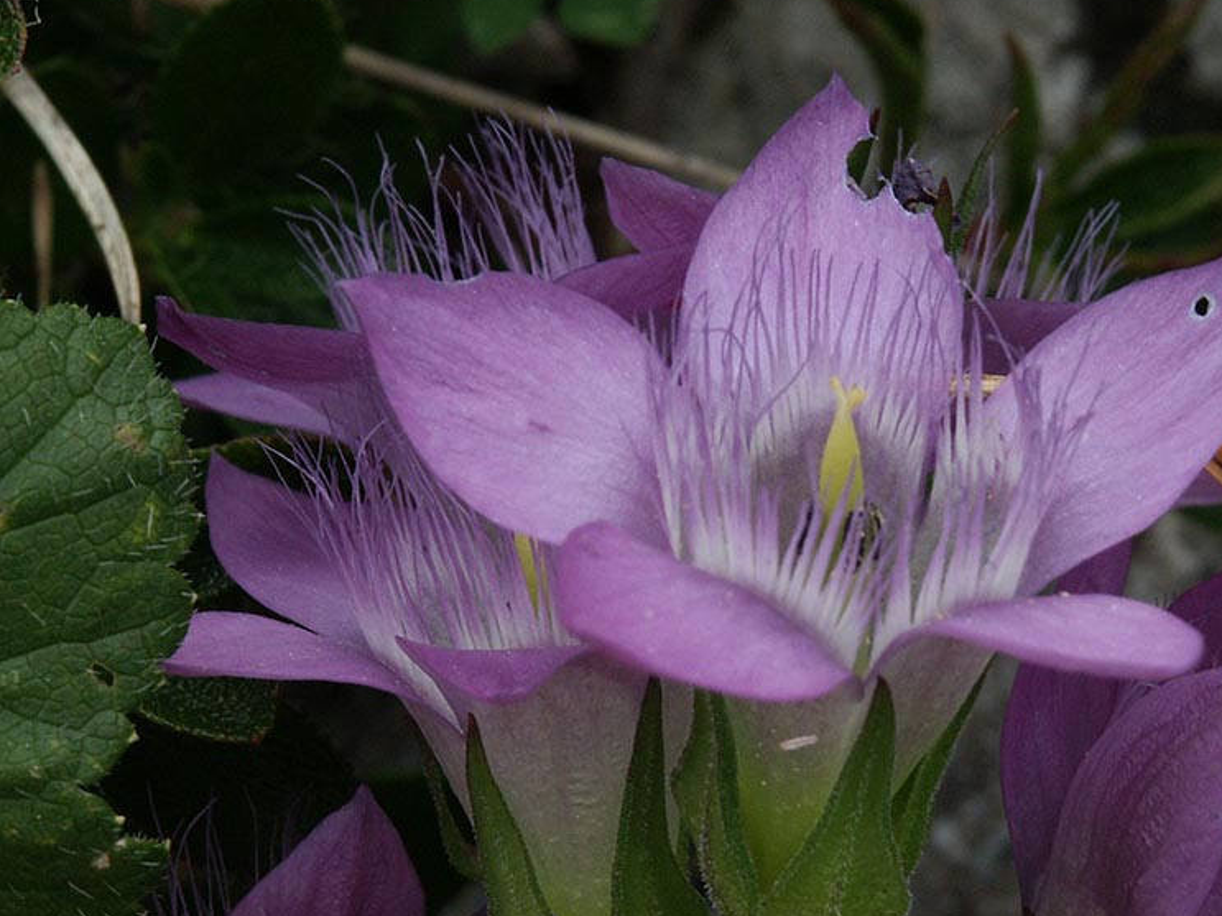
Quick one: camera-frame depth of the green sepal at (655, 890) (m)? 0.117 m
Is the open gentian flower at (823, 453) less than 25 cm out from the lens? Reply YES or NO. YES
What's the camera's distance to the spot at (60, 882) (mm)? 113 mm
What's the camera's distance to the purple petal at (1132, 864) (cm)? 11.6 cm
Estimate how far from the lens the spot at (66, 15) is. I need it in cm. 15.8 cm
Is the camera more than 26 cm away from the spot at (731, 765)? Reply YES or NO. NO
